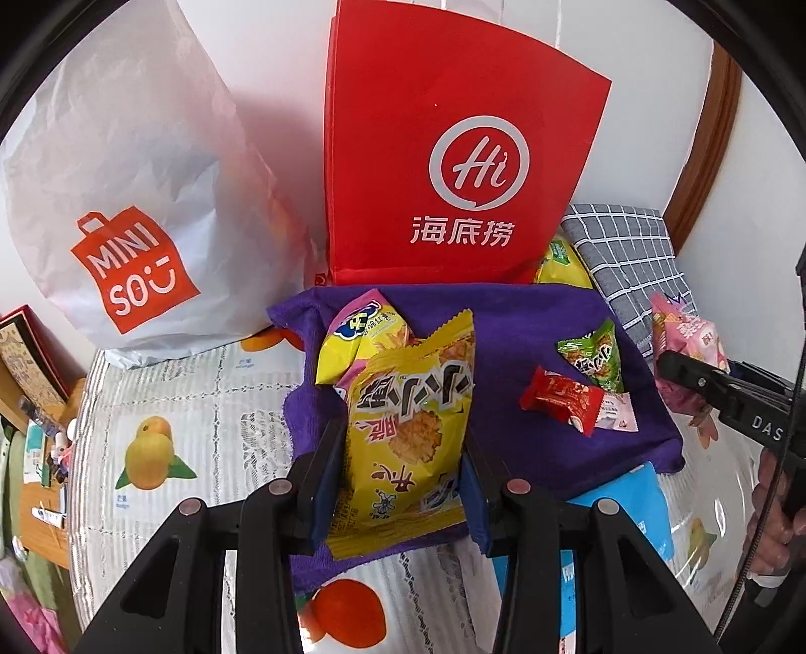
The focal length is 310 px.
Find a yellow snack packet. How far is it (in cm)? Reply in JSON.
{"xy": [367, 328], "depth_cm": 20.1}
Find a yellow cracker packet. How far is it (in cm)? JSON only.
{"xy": [409, 398], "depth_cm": 9.9}
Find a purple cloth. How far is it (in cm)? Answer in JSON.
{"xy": [522, 323], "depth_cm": 31.1}
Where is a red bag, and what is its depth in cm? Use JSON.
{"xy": [460, 128], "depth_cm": 17.1}
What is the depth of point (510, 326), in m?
0.306
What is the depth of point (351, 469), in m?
0.097
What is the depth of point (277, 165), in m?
0.261
